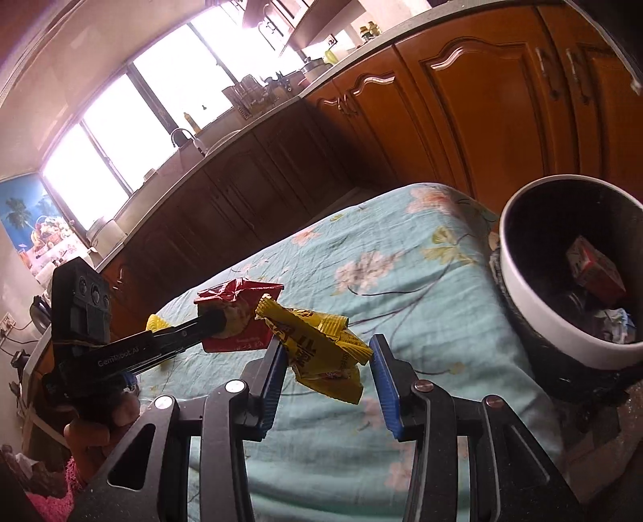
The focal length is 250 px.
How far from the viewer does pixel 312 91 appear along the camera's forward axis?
97.9cm

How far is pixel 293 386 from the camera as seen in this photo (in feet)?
0.678

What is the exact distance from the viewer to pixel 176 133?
4.377 feet

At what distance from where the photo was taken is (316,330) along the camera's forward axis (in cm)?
10.9

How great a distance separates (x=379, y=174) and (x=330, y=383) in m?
1.176

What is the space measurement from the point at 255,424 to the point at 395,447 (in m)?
0.110

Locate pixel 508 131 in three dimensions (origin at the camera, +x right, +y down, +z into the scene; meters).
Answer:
(0.420, -0.333, 0.381)

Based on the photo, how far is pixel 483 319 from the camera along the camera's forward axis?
152 mm

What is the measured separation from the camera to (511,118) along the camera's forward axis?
0.347m

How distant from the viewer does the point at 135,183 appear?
1416 millimetres

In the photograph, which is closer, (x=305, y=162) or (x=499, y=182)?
(x=499, y=182)

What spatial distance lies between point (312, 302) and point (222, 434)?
0.737ft

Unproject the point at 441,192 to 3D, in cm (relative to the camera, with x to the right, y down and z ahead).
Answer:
(15.9, -11.6, 30.4)

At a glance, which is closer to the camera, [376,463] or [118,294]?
[376,463]

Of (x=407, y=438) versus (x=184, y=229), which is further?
(x=184, y=229)

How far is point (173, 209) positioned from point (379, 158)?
1121 millimetres

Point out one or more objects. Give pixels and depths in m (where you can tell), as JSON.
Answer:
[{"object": "crumpled yellow wrapper", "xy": [322, 349], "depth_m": 0.109}, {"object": "small red carton", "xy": [595, 269]}, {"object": "white-rimmed trash bin", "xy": [519, 297], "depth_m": 0.132}]

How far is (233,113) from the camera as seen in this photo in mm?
1348
